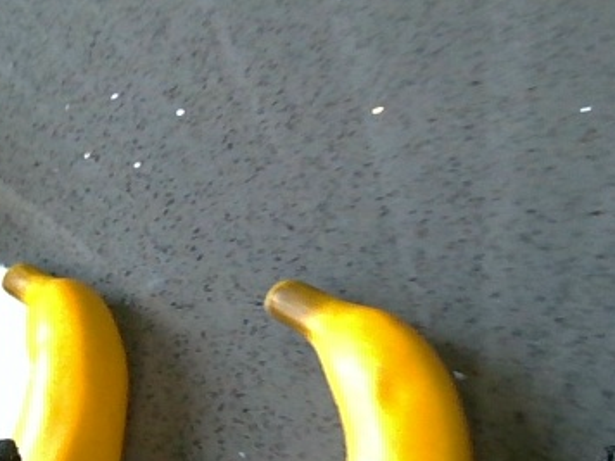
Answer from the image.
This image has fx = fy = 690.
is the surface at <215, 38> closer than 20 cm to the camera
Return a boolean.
False
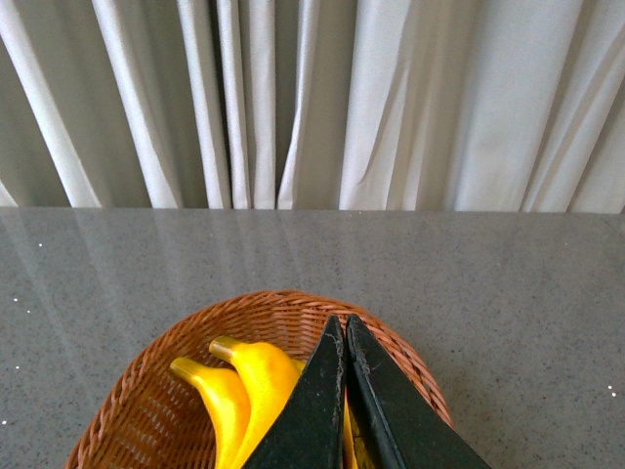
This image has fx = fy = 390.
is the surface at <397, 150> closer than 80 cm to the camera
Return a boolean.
True
